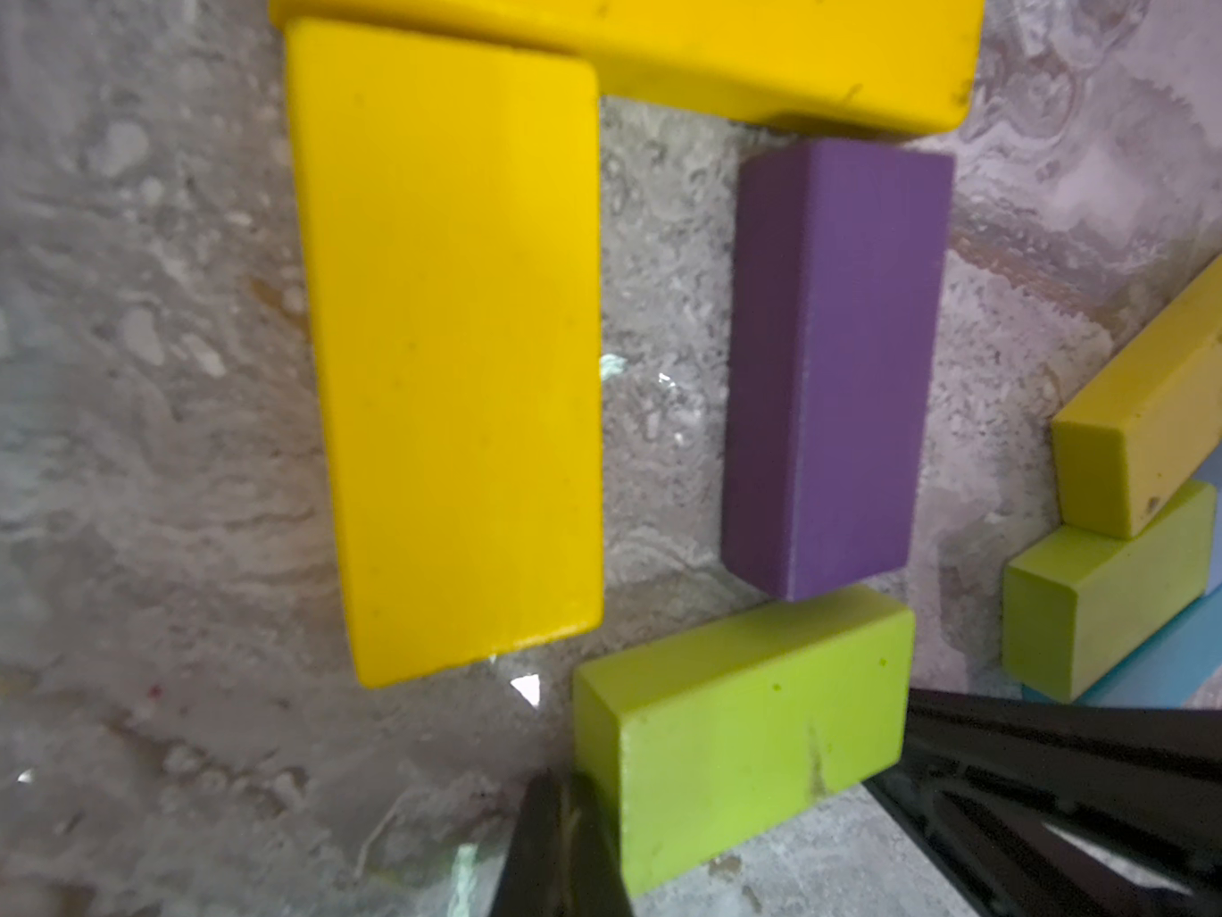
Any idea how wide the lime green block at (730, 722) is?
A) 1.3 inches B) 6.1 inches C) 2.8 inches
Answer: A) 1.3 inches
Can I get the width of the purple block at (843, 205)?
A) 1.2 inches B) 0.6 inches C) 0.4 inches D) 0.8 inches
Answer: A) 1.2 inches
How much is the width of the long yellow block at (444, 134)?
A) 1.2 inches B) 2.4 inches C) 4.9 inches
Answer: A) 1.2 inches
